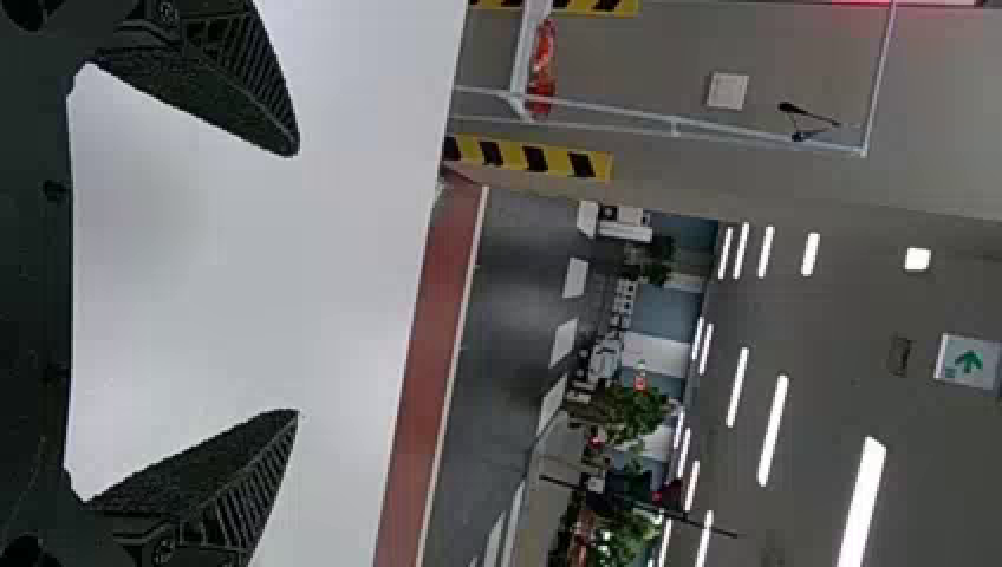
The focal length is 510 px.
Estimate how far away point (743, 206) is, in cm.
211.6
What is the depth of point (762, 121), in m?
1.814
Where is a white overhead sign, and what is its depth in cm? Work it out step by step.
Position in the image: (970, 360)
Edge pixels: (965, 383), (973, 339)
Span in the image = √((973 - 965)² + (383 - 339)²) = 45 px
Actual span ≈ 21.2 cm
Depth = focal length · actual span / span in the image = 510 · 21.2 / 45 = 240.3 cm
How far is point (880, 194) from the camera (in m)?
1.707
